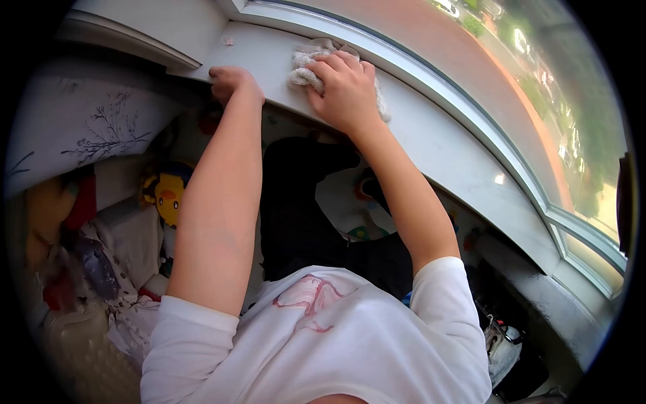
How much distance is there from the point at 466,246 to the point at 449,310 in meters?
1.199

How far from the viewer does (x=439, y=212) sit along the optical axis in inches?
10.47

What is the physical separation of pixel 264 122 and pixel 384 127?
716mm

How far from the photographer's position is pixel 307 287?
0.303 metres

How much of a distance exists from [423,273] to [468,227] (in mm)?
1141

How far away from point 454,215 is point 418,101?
40.57 inches

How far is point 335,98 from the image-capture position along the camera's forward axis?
9.63 inches

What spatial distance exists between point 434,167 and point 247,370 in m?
0.434

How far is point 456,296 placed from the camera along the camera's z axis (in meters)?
0.206

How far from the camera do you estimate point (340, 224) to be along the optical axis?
1.063m

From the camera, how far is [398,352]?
16.8 centimetres

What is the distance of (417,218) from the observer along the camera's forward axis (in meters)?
0.272

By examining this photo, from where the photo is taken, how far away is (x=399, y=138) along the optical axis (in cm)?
33.3

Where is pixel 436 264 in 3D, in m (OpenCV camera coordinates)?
(0.162, 0.081, 0.245)

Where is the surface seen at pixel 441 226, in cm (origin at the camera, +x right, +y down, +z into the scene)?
(17.8, 3.0, 26.2)

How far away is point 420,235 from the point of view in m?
0.274

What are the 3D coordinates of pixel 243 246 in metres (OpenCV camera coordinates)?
(-0.074, 0.041, 0.189)
